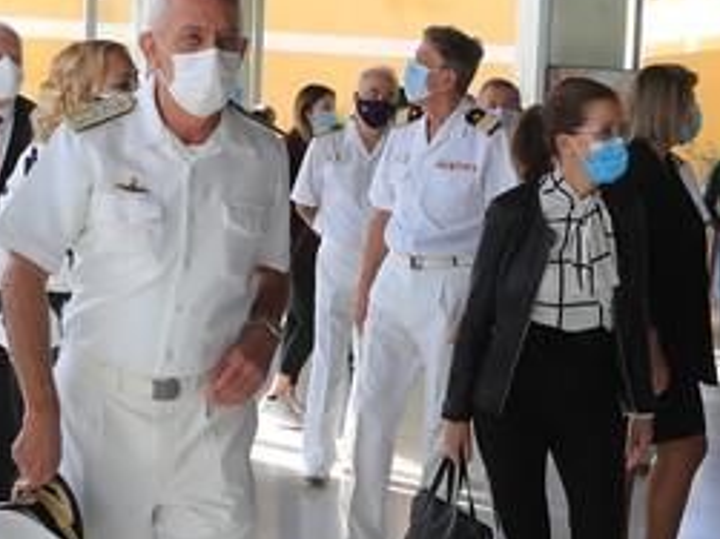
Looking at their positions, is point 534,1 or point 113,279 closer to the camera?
point 113,279

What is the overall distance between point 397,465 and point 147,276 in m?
4.40

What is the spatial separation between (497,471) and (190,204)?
120 centimetres

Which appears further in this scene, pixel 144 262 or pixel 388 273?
pixel 388 273

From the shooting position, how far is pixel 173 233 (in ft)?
9.64

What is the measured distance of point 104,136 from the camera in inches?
116

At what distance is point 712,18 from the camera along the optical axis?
28.3 meters

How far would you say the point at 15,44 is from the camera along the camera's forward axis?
16.0 feet

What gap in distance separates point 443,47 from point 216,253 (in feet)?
7.88

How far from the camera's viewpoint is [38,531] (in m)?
2.77

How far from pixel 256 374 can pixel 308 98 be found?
6215 millimetres

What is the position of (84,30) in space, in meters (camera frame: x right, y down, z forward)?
(-2.29, -2.00, 13.40)

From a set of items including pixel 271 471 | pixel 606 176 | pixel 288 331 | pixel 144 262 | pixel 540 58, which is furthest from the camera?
pixel 540 58

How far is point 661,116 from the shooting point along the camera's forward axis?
14.8 ft

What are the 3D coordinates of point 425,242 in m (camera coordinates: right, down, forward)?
(0.22, -0.09, 5.17)

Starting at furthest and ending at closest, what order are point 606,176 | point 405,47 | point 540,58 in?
1. point 405,47
2. point 540,58
3. point 606,176

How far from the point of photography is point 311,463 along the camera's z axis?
673 centimetres

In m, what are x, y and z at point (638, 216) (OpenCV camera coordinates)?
(0.68, -0.13, 3.88)

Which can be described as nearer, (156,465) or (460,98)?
(156,465)

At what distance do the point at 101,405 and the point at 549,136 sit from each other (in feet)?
4.51

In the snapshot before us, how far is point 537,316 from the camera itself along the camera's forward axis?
12.2 feet

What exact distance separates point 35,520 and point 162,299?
454 mm

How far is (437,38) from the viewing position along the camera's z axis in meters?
5.19
